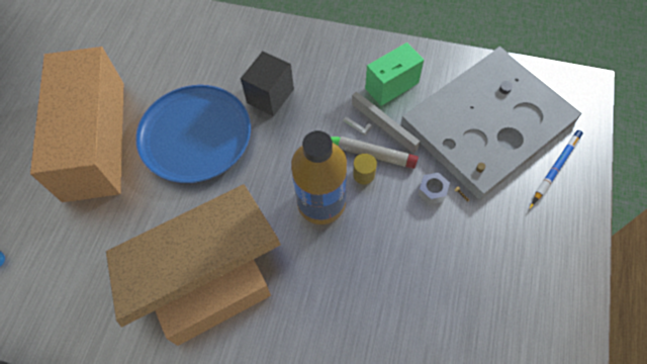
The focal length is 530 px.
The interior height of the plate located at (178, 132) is 1 centimetre.
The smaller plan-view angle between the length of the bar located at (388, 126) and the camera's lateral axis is 45°.
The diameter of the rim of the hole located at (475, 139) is 3 centimetres.
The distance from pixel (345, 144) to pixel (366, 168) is 5 centimetres.
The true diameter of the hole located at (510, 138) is 3 centimetres.
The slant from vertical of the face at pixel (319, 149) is 89°.
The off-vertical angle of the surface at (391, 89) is 0°.
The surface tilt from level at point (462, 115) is 0°.
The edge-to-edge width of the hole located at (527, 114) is 4 centimetres.
